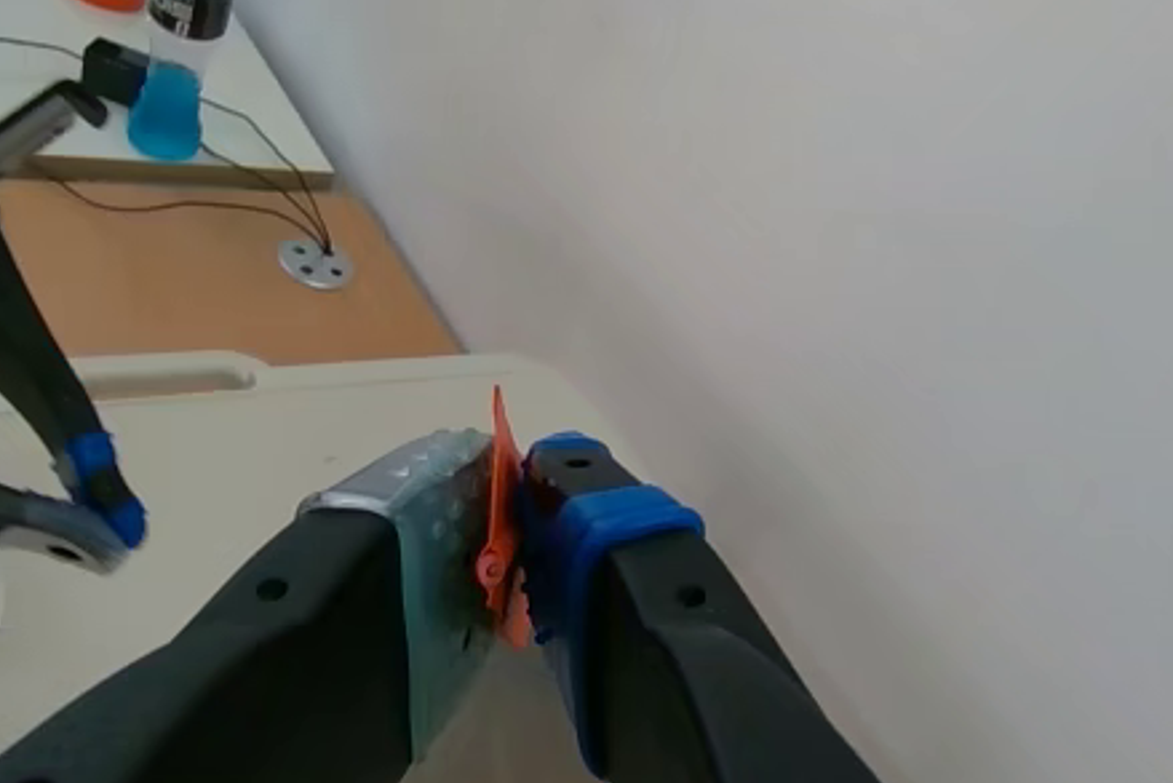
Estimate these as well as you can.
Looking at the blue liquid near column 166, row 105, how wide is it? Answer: I'd put it at 62 mm.
